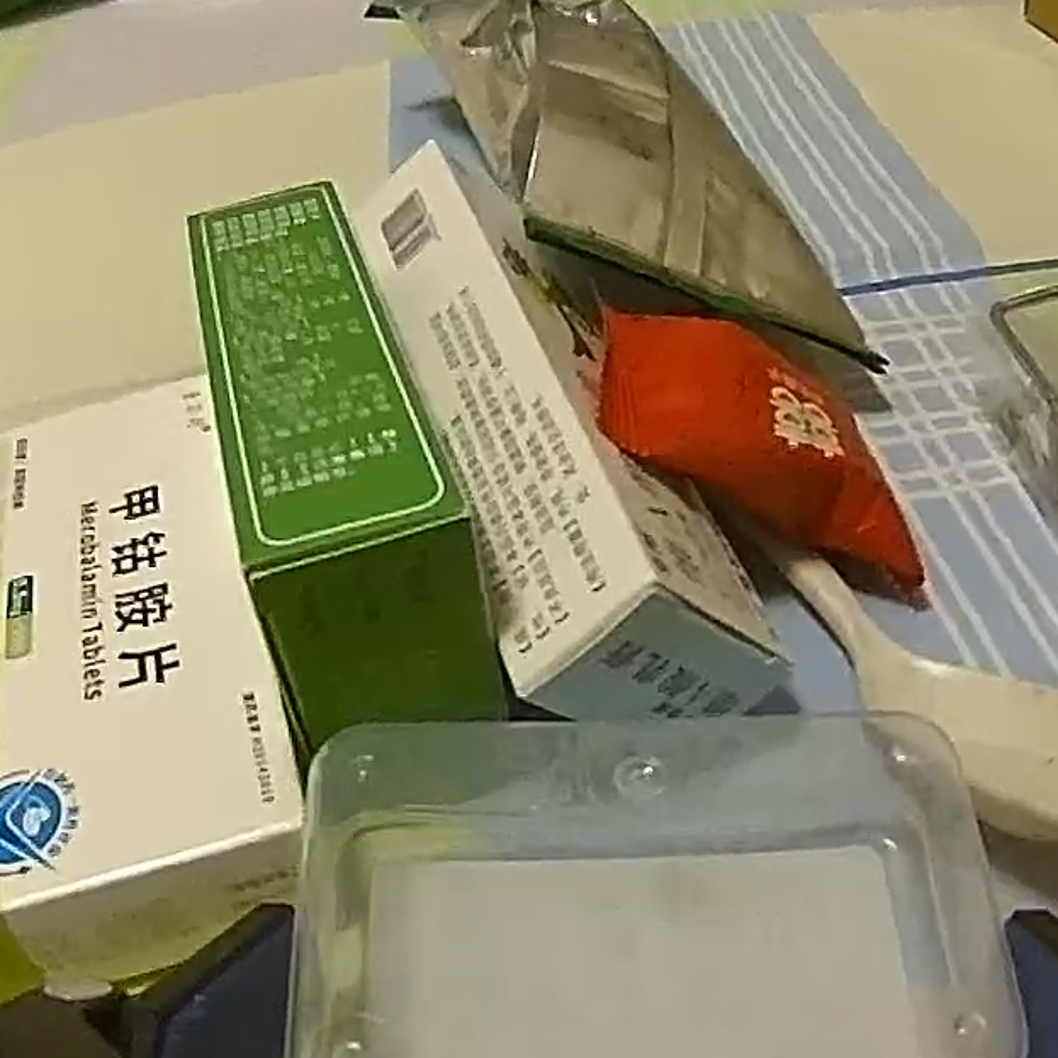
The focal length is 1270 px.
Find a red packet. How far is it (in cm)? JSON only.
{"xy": [698, 394], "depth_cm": 20.4}
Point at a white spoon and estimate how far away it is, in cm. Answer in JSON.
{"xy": [1057, 763], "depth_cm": 18.1}
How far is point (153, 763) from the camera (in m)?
0.171
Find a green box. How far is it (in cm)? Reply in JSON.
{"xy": [348, 518], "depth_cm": 16.0}
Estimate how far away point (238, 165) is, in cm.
35.0
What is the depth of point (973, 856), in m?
0.145
